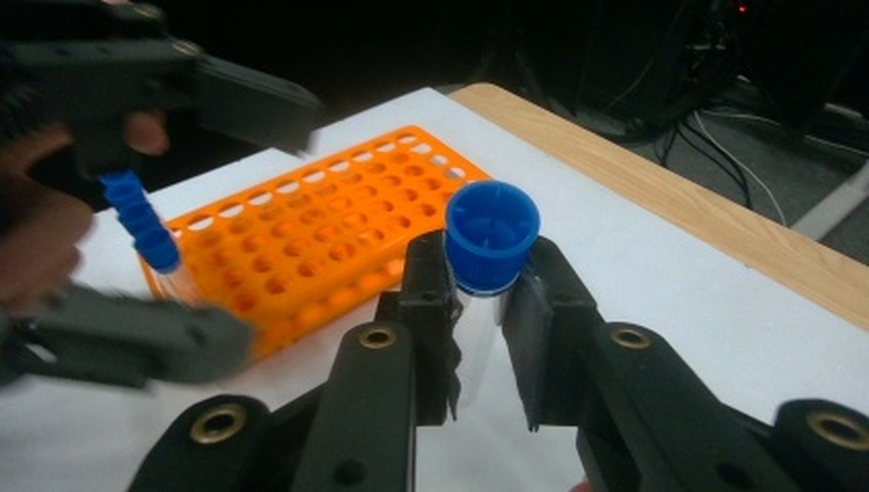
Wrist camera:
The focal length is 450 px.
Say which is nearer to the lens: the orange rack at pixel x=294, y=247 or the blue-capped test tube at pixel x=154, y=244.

blue-capped test tube

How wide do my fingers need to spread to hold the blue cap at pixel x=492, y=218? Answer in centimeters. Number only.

1.3

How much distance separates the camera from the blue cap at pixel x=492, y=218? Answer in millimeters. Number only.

71

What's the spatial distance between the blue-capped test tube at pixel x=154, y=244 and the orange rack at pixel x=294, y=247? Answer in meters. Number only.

0.102

